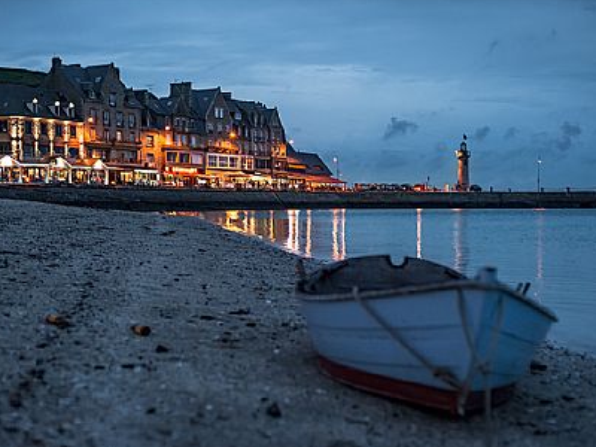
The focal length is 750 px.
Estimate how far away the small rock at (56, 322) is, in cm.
989.1
